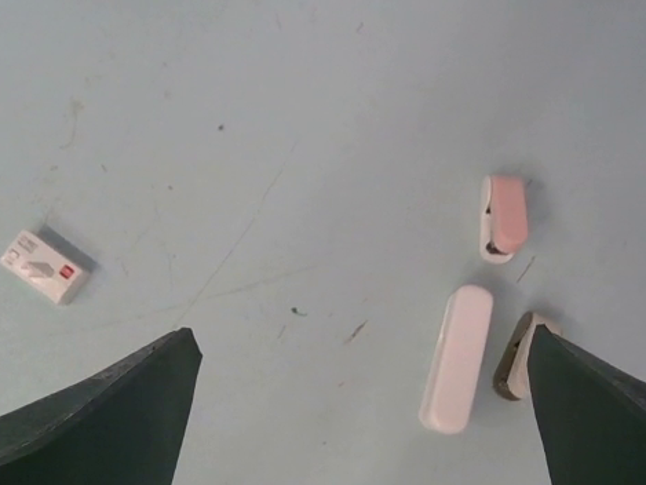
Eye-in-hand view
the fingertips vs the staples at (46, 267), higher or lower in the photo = lower
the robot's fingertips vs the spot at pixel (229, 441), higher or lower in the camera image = higher
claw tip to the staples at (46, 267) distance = 361 millimeters
